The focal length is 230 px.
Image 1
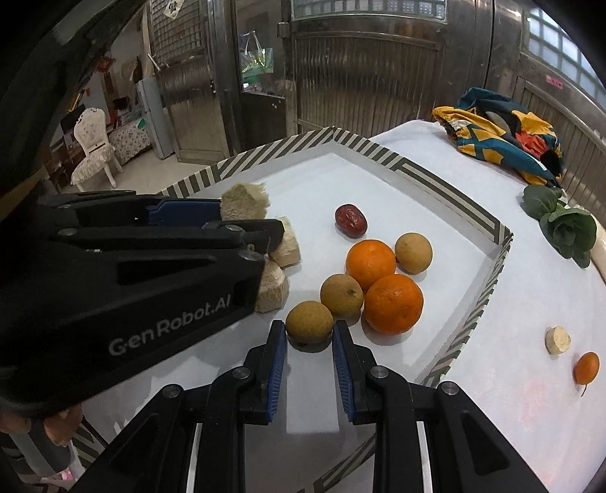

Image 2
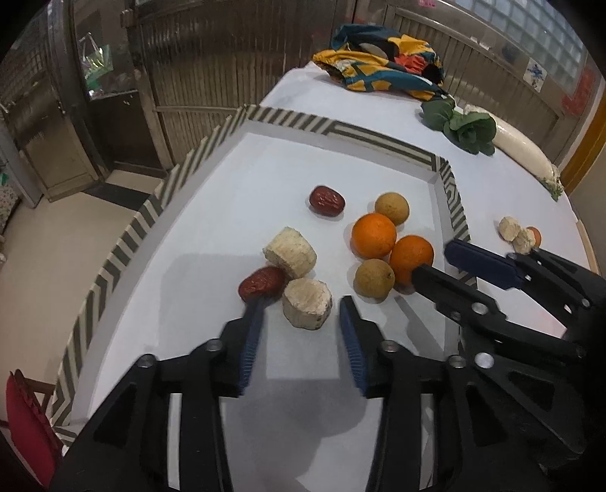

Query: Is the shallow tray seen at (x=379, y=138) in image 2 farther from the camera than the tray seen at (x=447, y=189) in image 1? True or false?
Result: true
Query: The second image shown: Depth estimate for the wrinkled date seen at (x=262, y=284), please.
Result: around 128 mm
